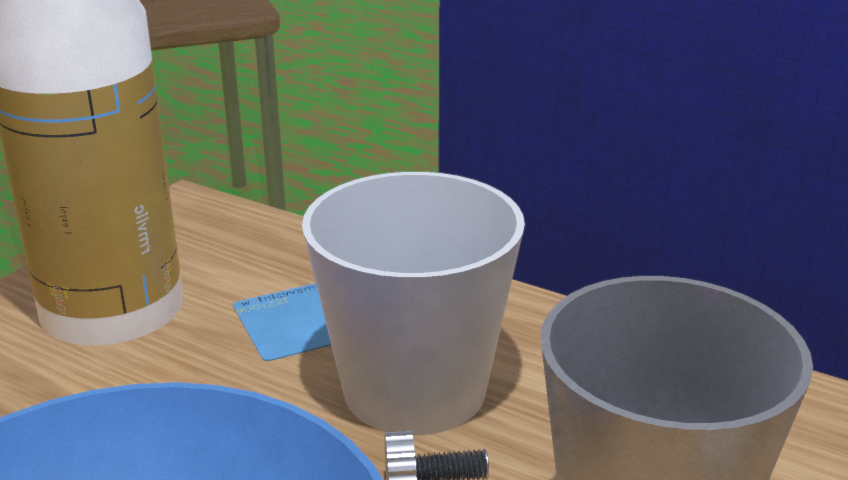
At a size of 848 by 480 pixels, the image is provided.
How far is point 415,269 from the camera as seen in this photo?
48.2cm

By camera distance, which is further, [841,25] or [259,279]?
[841,25]

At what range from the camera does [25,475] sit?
0.39 metres

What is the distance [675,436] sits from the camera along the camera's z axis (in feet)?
1.03

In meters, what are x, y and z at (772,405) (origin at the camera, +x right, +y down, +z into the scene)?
(0.117, 0.055, 0.362)

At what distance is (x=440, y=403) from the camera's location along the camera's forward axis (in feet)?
1.43

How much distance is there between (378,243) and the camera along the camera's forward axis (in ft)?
1.56

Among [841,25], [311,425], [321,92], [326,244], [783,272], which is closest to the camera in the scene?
[311,425]

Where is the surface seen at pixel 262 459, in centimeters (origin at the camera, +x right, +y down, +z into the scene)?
(-5.9, 8.0, 39.6)

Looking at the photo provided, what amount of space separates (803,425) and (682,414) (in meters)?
0.08

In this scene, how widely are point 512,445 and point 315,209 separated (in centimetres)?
12.5

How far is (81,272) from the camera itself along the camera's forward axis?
0.48 meters

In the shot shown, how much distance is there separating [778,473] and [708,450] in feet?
0.41

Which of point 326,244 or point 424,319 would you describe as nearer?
point 424,319

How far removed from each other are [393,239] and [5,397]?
0.18 m

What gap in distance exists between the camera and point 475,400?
1.479 feet

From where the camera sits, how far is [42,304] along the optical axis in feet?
1.65
